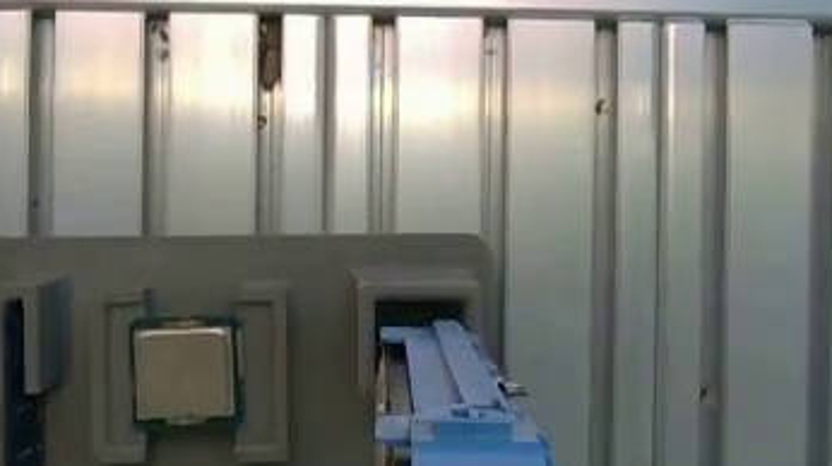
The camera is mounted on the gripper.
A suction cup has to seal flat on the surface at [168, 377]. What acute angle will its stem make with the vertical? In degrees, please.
1°
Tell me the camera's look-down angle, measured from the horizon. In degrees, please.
87°
